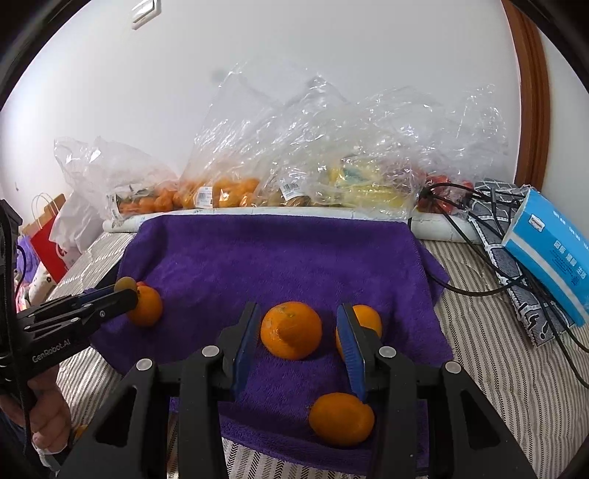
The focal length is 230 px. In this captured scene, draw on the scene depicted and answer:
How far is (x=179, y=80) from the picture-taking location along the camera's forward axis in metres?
0.302

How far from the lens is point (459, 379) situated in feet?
0.181

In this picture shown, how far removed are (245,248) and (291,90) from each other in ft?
0.891

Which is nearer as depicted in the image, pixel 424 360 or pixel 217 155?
pixel 424 360

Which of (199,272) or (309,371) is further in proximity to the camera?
(199,272)

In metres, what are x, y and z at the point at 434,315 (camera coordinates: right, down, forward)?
(0.089, 0.042, 0.125)

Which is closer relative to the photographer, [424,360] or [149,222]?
[424,360]

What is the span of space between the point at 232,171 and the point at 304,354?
317 mm

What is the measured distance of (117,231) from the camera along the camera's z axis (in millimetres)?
366

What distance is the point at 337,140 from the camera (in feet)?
0.946

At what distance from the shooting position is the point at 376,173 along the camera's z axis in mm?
242

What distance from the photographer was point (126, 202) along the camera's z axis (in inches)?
13.71

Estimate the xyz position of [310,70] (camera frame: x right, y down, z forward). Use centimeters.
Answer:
(1.9, -29.6, 28.4)

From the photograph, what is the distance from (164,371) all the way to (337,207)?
24.0 cm

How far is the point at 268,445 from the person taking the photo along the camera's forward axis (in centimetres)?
8.1

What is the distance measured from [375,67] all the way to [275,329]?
1.299 ft

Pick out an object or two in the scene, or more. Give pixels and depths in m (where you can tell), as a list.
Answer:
- blue tissue box [552, 254]
- large orange [290, 329]: 0.138 m
- towel [276, 258]: 0.242 m

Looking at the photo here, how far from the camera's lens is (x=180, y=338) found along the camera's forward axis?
0.169m
